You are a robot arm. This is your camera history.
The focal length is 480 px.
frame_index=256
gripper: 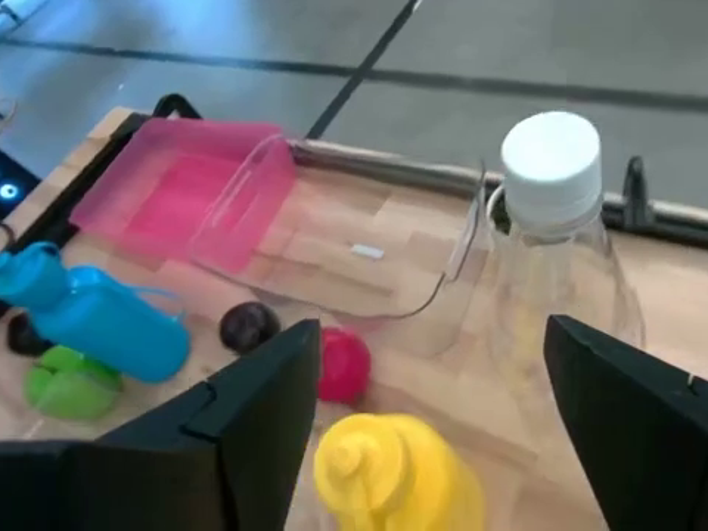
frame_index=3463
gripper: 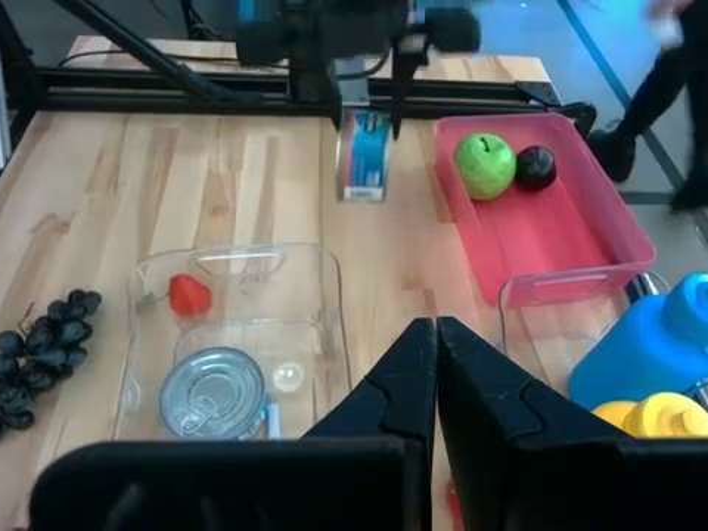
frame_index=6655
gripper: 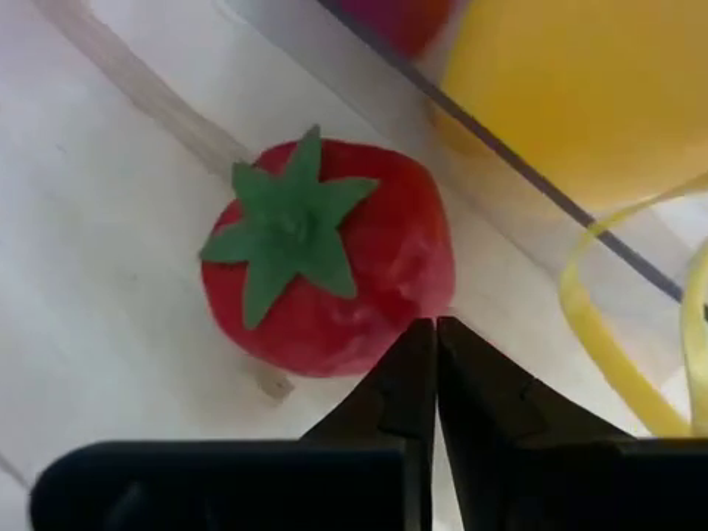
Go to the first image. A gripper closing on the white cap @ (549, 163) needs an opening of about 2.7 centimetres.
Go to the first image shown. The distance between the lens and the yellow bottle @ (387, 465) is 22.2 centimetres.
